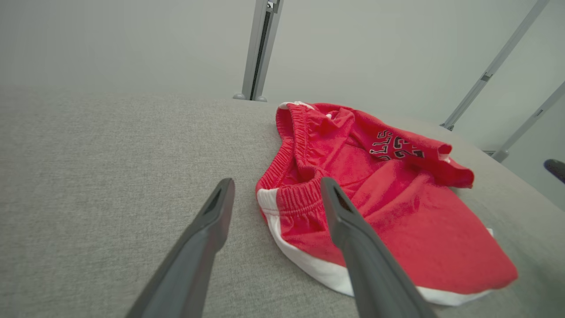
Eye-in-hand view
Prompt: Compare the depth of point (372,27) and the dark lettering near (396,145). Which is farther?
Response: point (372,27)

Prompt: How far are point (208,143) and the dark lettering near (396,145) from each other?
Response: approx. 0.213 m

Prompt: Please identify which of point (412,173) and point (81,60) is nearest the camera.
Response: point (412,173)

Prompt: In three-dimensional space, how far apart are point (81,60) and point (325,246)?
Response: approx. 0.673 m

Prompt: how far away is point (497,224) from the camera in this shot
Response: approx. 0.272 m

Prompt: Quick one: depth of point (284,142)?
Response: approx. 0.224 m

